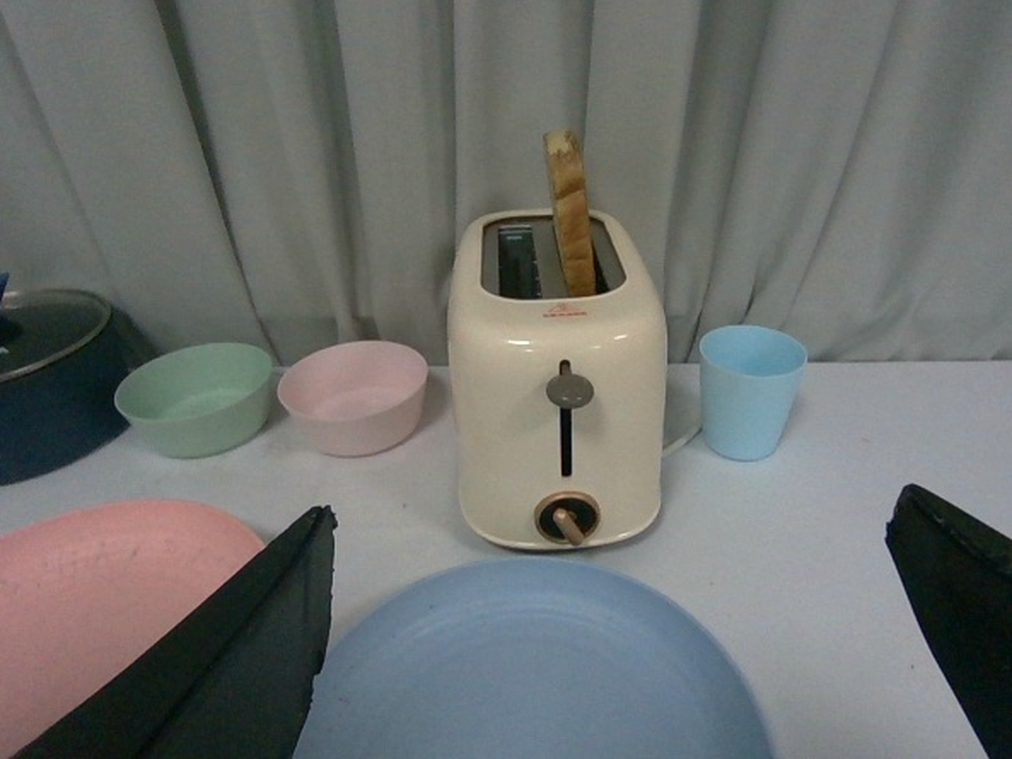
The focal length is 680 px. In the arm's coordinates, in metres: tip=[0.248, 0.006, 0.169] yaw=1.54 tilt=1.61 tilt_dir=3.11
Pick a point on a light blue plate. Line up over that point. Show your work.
Light blue plate: at (529, 666)
Spot straight below the gripper: below the picture
Offset right in the picture ≈ -0.015 m
Offset up in the picture ≈ 0.164 m
Picture right, in the arm's axes = (cos(yaw), sin(yaw)) = (cos(1.54), sin(1.54)) = (0.031, 1.000)
Picture up, in the arm's axes = (-sin(yaw), cos(yaw)) = (-1.000, 0.031)
Move = offset right * picture right + offset up * picture up = -0.015 * (0.031, 1.000) + 0.164 * (-1.000, 0.031) = (-0.164, -0.010) m
Goal = tip + move = (0.248, 0.006) + (-0.164, -0.010) = (0.084, -0.004) m
Distance to move = sqrt((-0.164)^2 + (-0.010)^2) = 0.164 m
Lined up already (within 0.02 m)? 0.164 >= 0.02, so no
